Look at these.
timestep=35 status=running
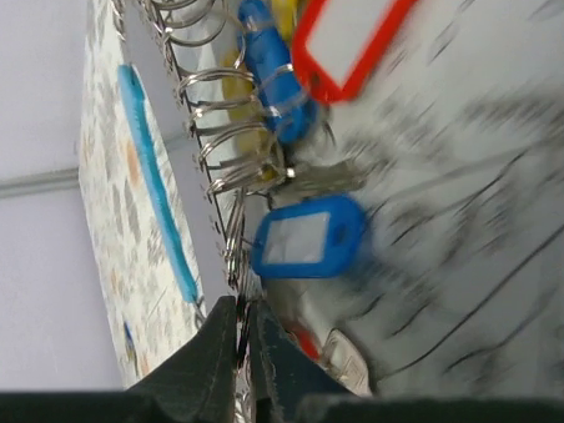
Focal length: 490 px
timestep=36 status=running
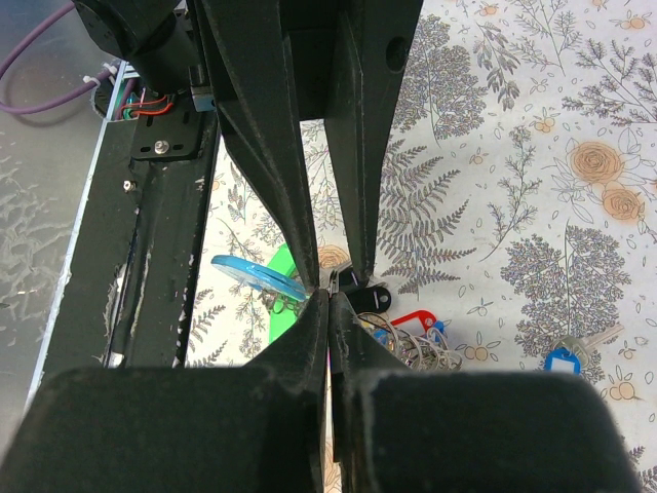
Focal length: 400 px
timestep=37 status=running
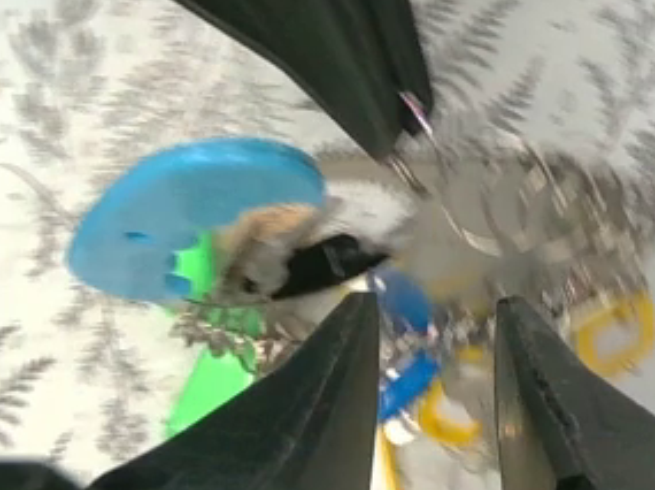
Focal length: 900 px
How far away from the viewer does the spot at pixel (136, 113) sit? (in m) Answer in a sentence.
From the viewpoint of this photo, the spot at pixel (136, 113) is 0.372 metres away.
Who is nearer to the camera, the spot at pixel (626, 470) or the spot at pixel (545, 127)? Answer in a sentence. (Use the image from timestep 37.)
From the camera's viewpoint, the closer of the spot at pixel (626, 470) and the spot at pixel (545, 127) is the spot at pixel (626, 470).
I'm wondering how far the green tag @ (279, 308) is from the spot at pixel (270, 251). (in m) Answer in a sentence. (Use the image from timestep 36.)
A straight line from the spot at pixel (270, 251) to the green tag @ (279, 308) would be 0.051 metres long.
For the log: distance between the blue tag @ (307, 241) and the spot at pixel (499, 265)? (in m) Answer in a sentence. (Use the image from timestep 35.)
The distance from the blue tag @ (307, 241) to the spot at pixel (499, 265) is 0.053 metres.
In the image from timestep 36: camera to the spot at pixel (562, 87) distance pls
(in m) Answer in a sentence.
The spot at pixel (562, 87) has a depth from the camera of 0.356 metres.
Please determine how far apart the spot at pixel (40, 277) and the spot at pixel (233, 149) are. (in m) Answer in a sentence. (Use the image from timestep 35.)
The spot at pixel (40, 277) and the spot at pixel (233, 149) are 0.901 metres apart.
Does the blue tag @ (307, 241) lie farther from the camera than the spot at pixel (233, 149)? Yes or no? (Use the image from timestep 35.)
No.
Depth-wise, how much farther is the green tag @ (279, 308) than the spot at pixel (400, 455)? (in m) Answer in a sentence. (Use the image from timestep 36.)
Relative to the spot at pixel (400, 455), the green tag @ (279, 308) is further back by 0.293 metres.
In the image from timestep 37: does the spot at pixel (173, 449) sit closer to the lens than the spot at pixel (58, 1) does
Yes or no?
Yes.
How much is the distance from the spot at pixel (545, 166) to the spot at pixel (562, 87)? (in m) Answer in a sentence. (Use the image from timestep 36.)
The real-world distance between the spot at pixel (545, 166) and the spot at pixel (562, 87) is approximately 0.084 metres.
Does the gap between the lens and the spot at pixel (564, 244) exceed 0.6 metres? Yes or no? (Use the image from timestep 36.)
No.
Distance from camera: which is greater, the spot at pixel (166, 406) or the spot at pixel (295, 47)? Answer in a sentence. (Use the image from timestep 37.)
Measured from the camera, the farther of the spot at pixel (166, 406) and the spot at pixel (295, 47) is the spot at pixel (166, 406).
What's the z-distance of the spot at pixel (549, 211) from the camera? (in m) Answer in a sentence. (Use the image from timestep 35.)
The spot at pixel (549, 211) appears at a camera distance of 0.081 metres.
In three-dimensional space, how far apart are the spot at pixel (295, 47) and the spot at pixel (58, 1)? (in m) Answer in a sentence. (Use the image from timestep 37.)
The spot at pixel (295, 47) and the spot at pixel (58, 1) sit about 0.260 metres from each other.
